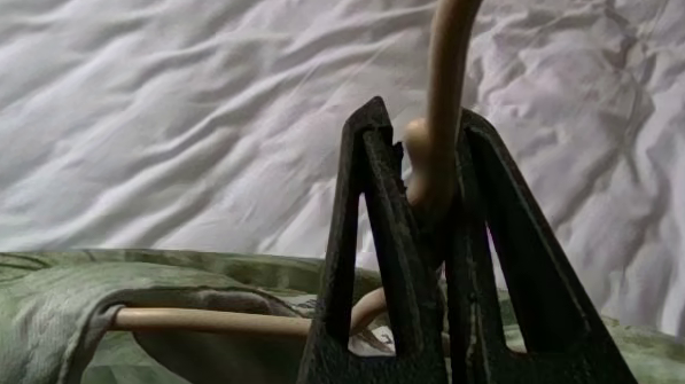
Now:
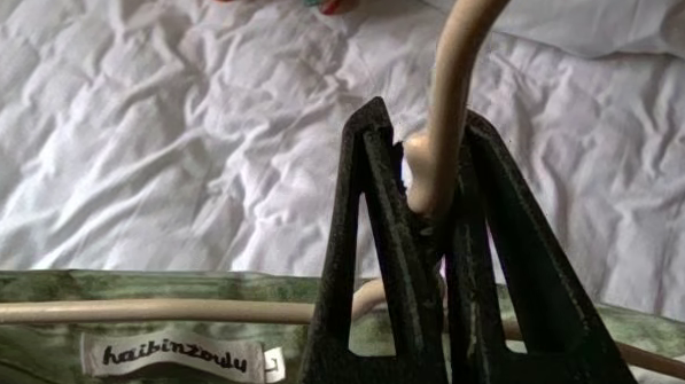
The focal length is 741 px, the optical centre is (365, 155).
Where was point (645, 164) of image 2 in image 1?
out of view
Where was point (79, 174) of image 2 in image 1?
[322, 9]
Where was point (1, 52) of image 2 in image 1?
out of view
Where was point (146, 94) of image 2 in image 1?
out of view
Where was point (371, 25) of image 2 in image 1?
out of view
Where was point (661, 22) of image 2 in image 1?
out of view
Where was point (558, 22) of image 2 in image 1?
out of view
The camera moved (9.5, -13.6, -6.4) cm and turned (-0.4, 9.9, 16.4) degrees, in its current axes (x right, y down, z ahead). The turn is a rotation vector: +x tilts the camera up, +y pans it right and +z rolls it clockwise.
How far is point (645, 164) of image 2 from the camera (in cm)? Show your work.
Match in image 1: out of view, so can't triangulate
Depth ≈ 86.3 cm
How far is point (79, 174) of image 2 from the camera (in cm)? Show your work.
Match in image 1: (322, 9)
Lens distortion: small
Corrected for the turn = (322, 9) rotated by (0.4, -9.9, -16.4) degrees = (150, 36)
Parallax in y = 36 - 174 = -138 px
Pixels from centre = 36 - 155 = -119 px
Depth = (focal length × move down - pixels from centre × move ahead) / parallax = (741 × (-13.6) - (-119) × (-6.4)) / (-138) = (-10077.6 - 761.6) / (-138) = -10839.2 / (-138) = 78.5 cm
